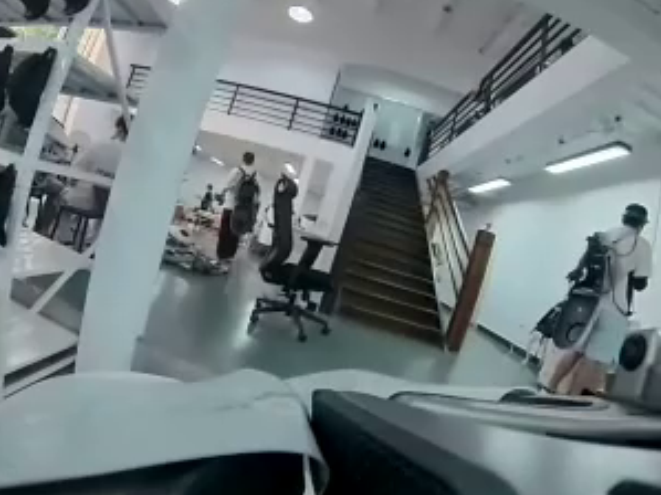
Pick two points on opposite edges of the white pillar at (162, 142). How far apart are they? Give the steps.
Actual size ~ 27.2 cm
Edges: (131, 132), (190, 151)
Size in pixels = sqrt((190 - 131)**2 + (151 - 132)**2) = 62 px
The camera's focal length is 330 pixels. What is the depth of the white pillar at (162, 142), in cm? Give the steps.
Depth = focal length * actual size / size in pixels = 330 * 27.2 / 62 = 144.8 cm
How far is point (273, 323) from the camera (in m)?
2.48
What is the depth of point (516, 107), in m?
2.90
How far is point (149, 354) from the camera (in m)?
1.47
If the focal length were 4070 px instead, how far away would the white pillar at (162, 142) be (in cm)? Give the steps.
Depth = focal length * actual size / size in pixels = 4070 * 27.2 / 62 = 1785.5 cm
